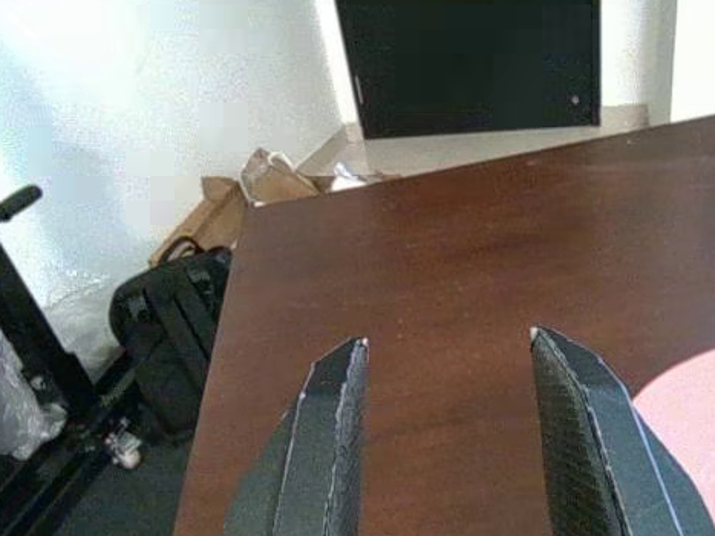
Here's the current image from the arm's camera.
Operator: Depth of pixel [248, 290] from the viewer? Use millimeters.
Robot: Somewhere near 500 millimeters.
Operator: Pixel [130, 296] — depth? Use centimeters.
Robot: Maybe 126.6 centimeters.
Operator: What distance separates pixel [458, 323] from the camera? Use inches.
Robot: It's roughly 15.5 inches from the lens.
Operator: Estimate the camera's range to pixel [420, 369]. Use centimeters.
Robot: Roughly 35.9 centimeters.
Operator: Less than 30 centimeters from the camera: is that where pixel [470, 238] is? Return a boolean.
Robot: false
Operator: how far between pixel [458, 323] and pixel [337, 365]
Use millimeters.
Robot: Close to 304 millimeters.
